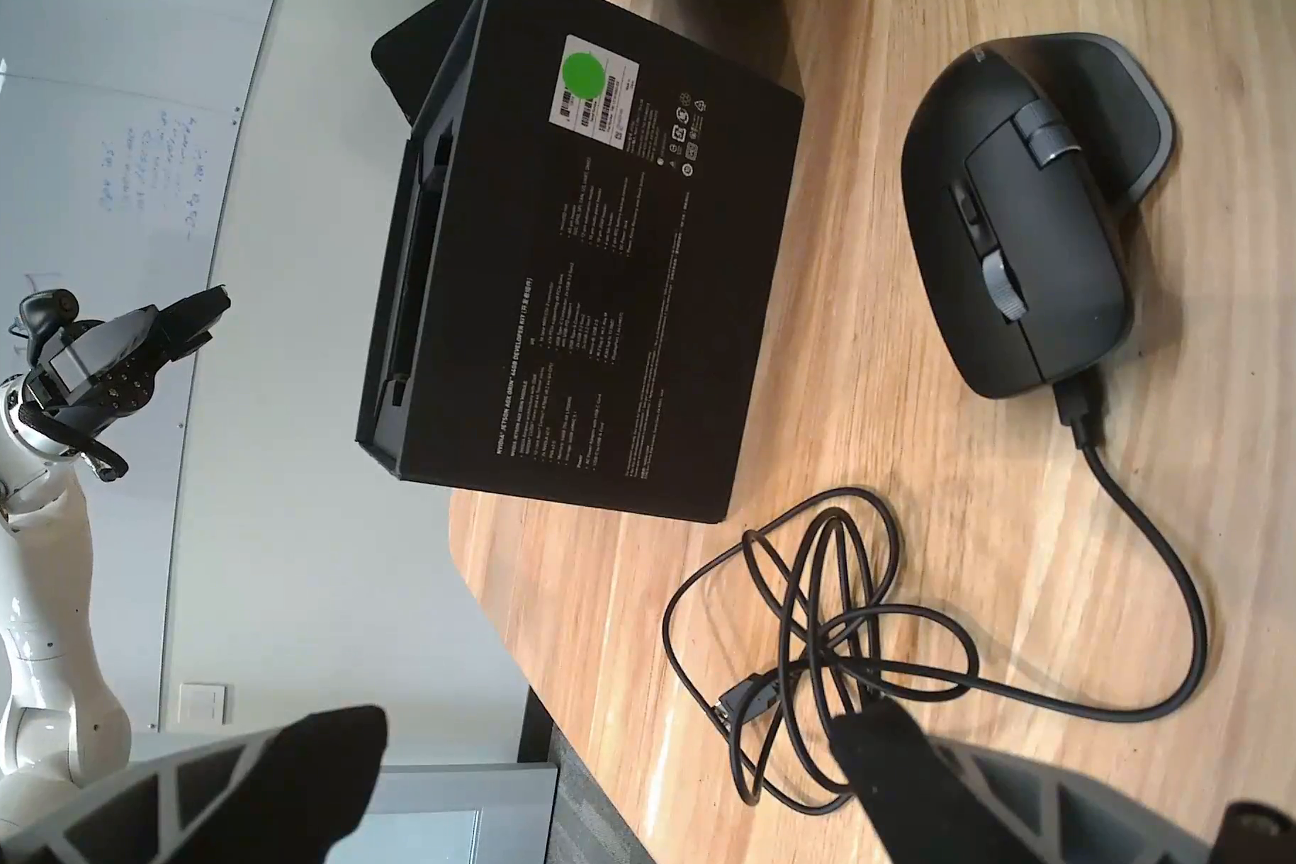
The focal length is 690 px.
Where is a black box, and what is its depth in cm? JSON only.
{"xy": [589, 289], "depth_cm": 28.0}
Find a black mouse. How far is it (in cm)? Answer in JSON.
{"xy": [1014, 241], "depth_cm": 16.7}
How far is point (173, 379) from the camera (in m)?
1.782
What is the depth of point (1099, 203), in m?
0.151
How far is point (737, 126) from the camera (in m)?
0.295
